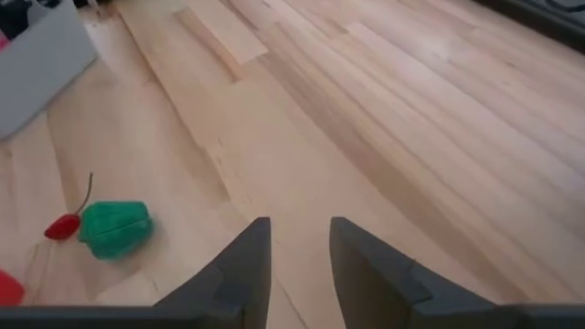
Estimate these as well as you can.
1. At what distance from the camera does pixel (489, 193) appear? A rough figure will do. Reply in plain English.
From where the picture was taken, pixel (489, 193) is about 0.30 meters away.
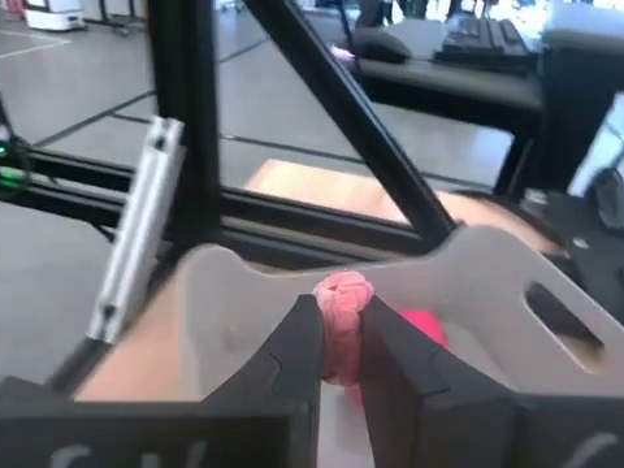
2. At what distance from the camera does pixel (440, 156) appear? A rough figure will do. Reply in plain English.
From where the picture was taken, pixel (440, 156) is about 2.37 meters away.
